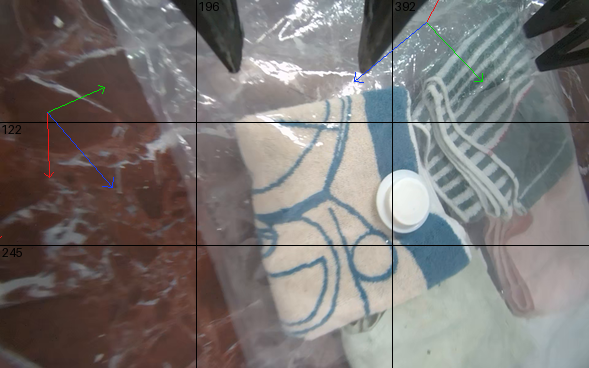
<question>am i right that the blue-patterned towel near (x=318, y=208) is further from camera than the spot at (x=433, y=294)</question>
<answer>no</answer>
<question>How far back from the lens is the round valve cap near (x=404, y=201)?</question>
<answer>156 millimetres</answer>
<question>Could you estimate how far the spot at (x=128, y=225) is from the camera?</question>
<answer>174 millimetres</answer>
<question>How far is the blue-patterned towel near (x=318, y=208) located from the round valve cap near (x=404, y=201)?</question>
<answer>65 millimetres</answer>
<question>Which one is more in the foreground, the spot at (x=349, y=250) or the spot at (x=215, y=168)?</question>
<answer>the spot at (x=349, y=250)</answer>
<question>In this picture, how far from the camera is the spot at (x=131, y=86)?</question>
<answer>178 millimetres</answer>
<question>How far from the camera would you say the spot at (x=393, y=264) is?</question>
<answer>164 millimetres</answer>
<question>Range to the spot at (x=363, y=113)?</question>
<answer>173 millimetres</answer>
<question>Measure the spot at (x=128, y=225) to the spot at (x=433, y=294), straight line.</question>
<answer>271 millimetres</answer>
